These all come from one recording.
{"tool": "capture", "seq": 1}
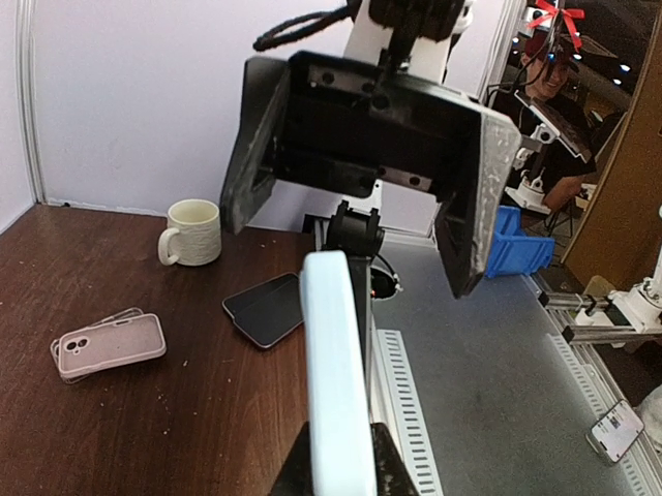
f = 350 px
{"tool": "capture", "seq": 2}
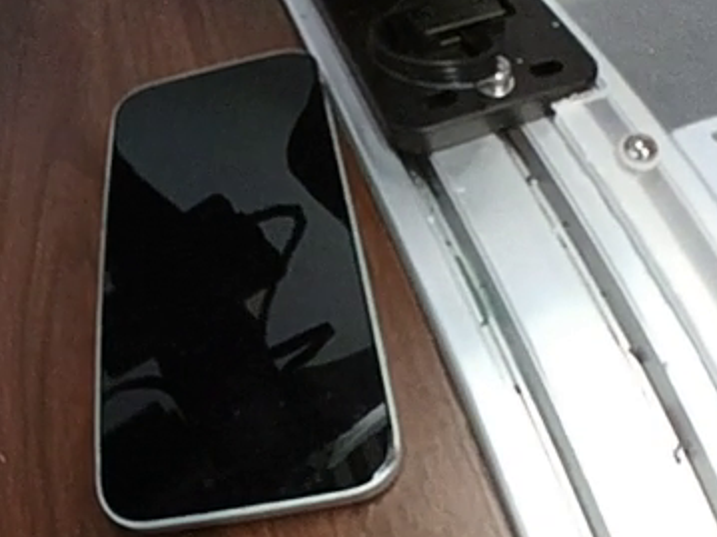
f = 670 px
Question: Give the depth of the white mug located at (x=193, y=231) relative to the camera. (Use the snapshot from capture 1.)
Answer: Close to 536mm.

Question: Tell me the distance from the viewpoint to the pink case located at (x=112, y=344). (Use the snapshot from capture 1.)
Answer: 385mm.

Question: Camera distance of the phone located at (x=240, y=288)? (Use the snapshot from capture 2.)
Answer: 171mm from the camera.

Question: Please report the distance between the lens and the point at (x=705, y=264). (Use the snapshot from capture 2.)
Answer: It's about 161mm away.

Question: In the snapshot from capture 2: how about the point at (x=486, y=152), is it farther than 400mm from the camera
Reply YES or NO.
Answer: NO

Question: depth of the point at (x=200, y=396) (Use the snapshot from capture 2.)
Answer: 157mm.

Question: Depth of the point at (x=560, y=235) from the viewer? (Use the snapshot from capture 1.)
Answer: It's about 3186mm away.

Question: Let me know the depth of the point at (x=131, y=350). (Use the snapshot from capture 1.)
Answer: Around 385mm.

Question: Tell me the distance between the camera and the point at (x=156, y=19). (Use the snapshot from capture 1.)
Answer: 504mm, roughly.

